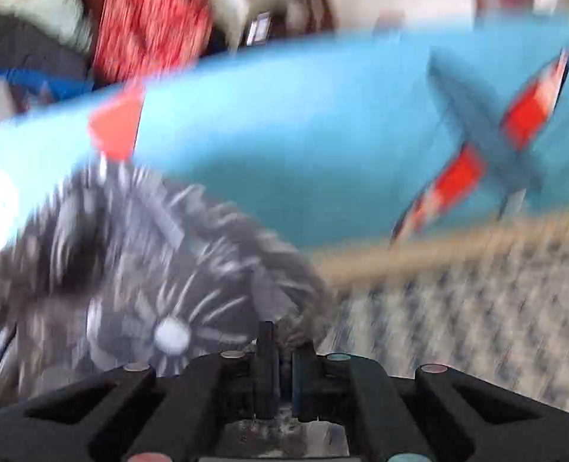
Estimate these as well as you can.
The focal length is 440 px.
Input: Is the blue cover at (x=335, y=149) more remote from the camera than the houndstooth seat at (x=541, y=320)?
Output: yes
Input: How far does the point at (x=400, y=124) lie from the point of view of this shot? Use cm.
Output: 32.3 cm
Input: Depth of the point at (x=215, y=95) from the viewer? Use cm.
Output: 34.0 cm
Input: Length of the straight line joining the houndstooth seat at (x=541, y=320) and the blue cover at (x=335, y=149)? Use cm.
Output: 19.6 cm
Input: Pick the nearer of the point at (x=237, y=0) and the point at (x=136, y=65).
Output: the point at (x=136, y=65)
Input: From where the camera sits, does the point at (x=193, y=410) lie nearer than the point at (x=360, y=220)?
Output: yes
